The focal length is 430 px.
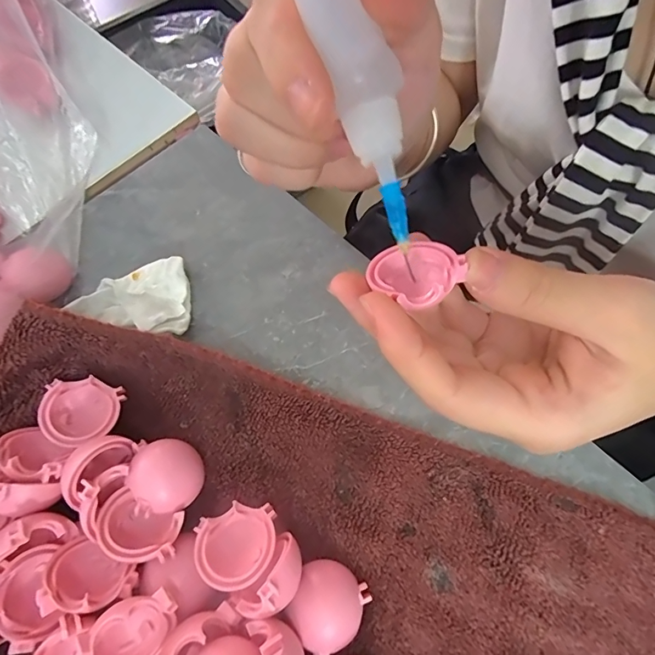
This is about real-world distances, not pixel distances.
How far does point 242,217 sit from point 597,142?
17.6 cm

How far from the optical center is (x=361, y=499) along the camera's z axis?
17.6 centimetres

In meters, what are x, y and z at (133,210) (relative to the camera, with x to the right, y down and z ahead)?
(-0.108, -0.065, 0.237)

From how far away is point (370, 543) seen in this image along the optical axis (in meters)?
0.168

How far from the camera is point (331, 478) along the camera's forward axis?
177 mm

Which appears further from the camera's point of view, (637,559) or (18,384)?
(18,384)

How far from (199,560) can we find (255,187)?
0.185m

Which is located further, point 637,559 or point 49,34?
point 49,34

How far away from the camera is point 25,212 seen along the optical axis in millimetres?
235

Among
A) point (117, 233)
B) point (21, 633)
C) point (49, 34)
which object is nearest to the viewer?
point (21, 633)

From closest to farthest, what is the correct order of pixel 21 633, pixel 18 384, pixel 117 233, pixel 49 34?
pixel 21 633
pixel 18 384
pixel 117 233
pixel 49 34

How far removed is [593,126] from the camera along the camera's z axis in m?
0.195

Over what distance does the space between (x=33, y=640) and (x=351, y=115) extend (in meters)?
0.200

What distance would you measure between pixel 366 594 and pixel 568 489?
0.093 meters

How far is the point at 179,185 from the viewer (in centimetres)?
24.6

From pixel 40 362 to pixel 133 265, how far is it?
2.56 inches

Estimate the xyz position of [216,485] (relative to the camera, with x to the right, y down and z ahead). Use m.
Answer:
(-0.046, 0.066, 0.178)

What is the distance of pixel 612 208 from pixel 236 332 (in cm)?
19.7

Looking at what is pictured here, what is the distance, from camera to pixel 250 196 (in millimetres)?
239

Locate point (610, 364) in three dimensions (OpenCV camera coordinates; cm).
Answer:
(9.2, 1.2, 13.9)

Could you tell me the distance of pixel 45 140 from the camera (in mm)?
244

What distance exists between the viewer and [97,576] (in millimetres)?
161
